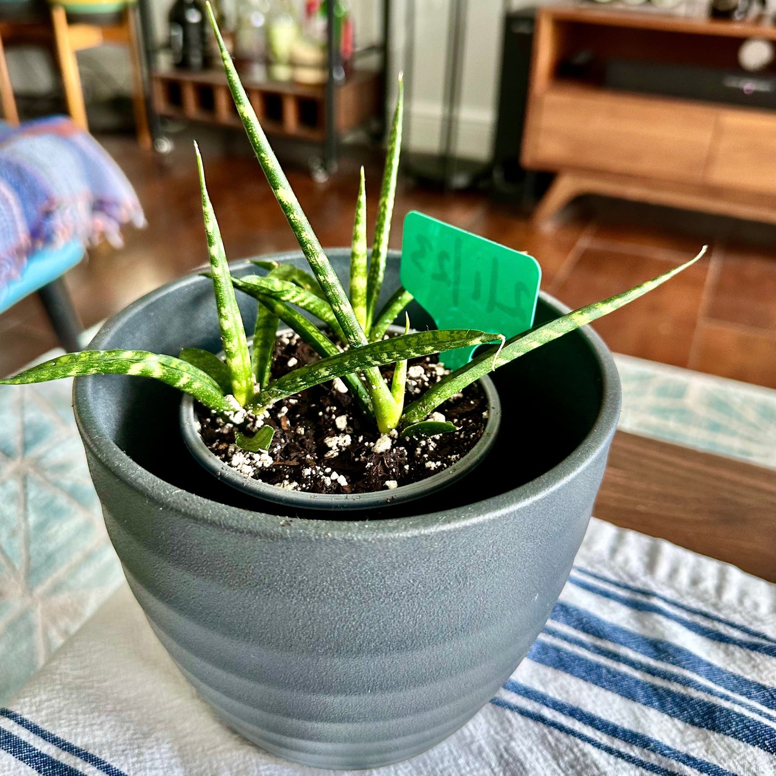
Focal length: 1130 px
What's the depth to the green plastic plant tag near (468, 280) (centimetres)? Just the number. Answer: 42.2
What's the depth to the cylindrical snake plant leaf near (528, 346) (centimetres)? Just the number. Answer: 37.0
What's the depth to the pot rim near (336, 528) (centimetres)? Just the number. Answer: 32.7
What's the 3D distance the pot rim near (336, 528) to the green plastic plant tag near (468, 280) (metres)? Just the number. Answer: 0.133
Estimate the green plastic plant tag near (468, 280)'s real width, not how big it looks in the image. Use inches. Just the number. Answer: 1.9
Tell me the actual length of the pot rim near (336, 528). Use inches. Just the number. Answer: 6.0
